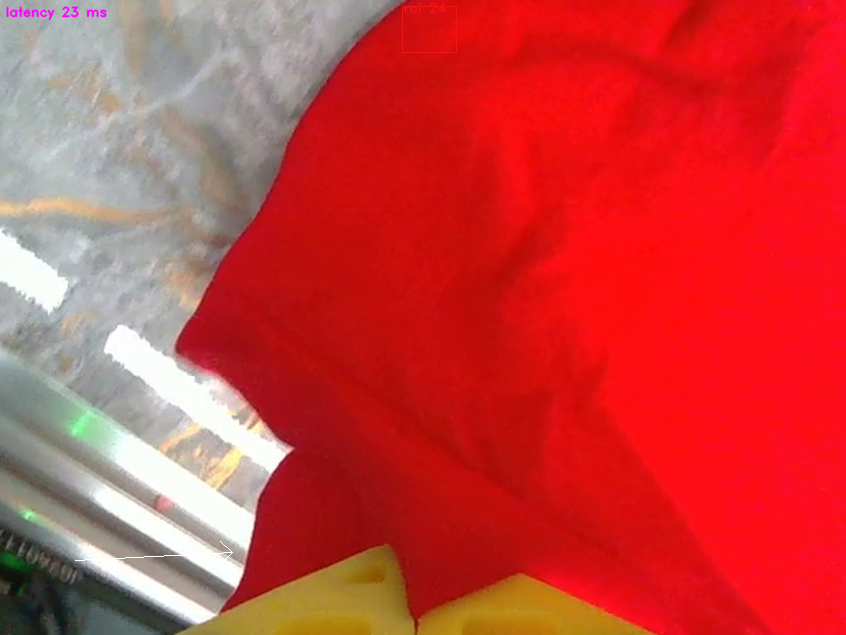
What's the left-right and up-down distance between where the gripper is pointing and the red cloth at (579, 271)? 52 millimetres right and 3 millimetres up.
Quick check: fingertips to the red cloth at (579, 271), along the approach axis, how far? The red cloth at (579, 271): 125 millimetres.
